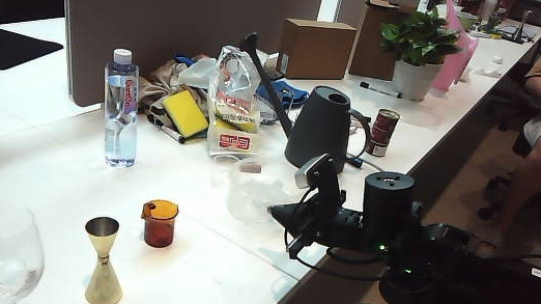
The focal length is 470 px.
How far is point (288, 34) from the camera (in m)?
1.598
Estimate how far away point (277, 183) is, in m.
0.976
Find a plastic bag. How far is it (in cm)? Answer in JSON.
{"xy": [234, 113], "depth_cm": 108.6}
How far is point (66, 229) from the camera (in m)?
0.795
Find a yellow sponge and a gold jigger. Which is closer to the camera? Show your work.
Yellow sponge: at (183, 112), depth ~ 112.1 cm
Gold jigger: at (103, 292), depth ~ 66.4 cm
Depths: 66.4 < 112.1
Closer to the camera: gold jigger
